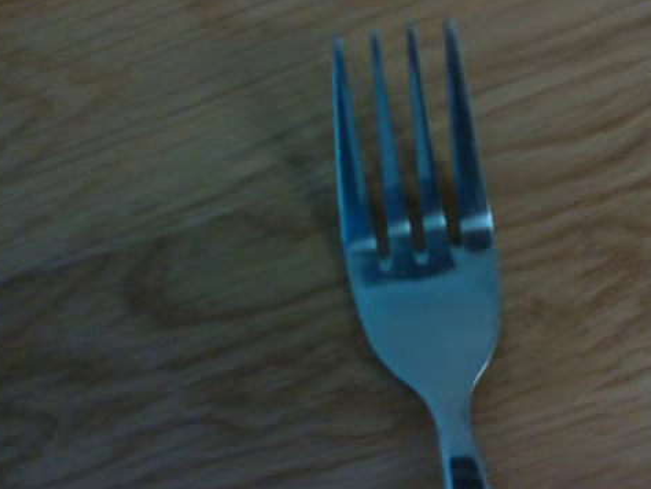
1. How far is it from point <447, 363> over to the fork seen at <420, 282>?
about 0.016m
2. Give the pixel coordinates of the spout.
I can't find the spout in this picture.
